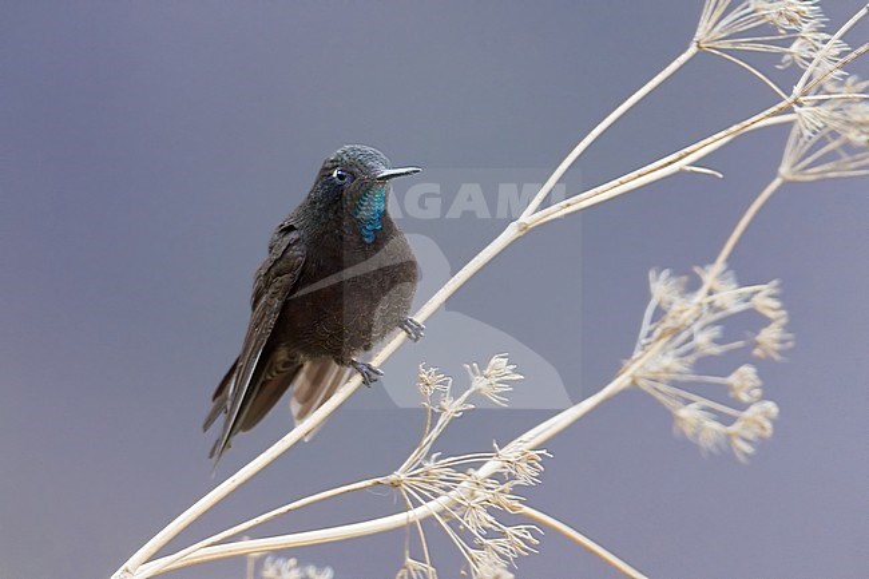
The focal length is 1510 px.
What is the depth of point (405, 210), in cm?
46.7
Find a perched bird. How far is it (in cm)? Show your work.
Pixel: (321, 294)
Endpoints: (217, 457), (388, 161)
Size in the image = √((388 - 217)² + (457 - 161)²) = 342 px
Real size ≈ 10.7 cm
Distance = focal length × real size / size in the image = 1510 × 10.7 / 342 = 47.2 cm
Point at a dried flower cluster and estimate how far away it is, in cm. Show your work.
Pixel: (701, 338)
Endpoints: (697, 269), (739, 459)
Size in the image = √((739 - 697)² + (459 - 269)²) = 195 px
Real size ≈ 5.3 cm
Distance = focal length × real size / size in the image = 1510 × 5.3 / 195 = 41.0 cm
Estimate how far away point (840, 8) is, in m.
0.509
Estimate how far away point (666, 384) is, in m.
0.416
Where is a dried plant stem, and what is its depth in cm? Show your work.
Pixel: (481, 261)
Endpoints: (112, 576), (866, 4)
Size in the image = √((866 - 112)² + (576 - 4)²) = 946 px
Real size ≈ 26.4 cm
Distance = focal length × real size / size in the image = 1510 × 26.4 / 946 = 42.1 cm
